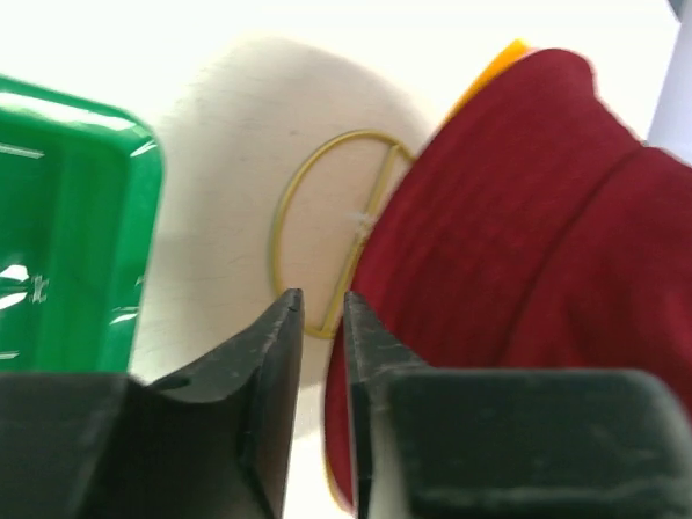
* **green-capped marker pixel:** not in the image
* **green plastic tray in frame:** yes
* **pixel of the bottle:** no bottle visible
